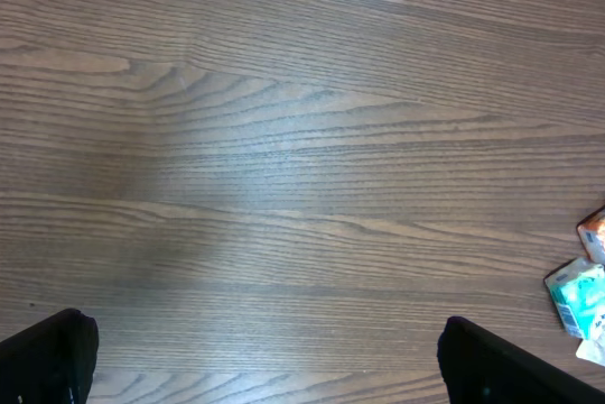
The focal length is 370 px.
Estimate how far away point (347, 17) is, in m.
0.341
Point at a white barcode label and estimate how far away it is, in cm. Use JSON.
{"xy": [566, 312], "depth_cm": 40.0}
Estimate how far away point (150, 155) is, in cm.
32.2
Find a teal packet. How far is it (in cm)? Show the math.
Position in the image: (578, 284)
Endpoints: (570, 264), (600, 334)
Size in the image = √((600 - 570)² + (334 - 264)²) = 76 px
Real size ≈ 8.4 cm
Depth = focal length · real size / size in the image = 370 · 8.4 / 76 = 40.9 cm
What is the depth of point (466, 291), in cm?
39.4
